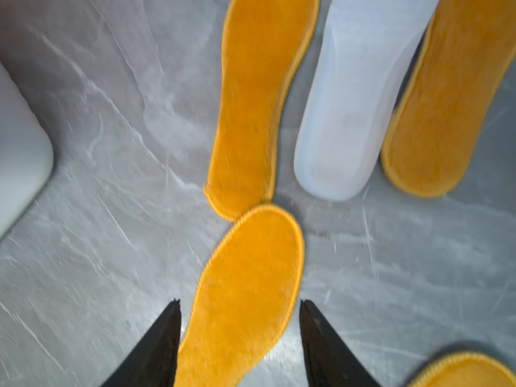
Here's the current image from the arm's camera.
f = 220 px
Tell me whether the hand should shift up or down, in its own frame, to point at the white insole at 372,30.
In the gripper's frame, the vertical direction toward the white insole at 372,30 is up.
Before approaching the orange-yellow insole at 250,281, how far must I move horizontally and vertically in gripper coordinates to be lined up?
Move 0.007 m to the right and 0.060 m down.
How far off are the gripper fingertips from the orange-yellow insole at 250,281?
I estimate 0.092 m.
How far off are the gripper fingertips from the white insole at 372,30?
I estimate 0.207 m.
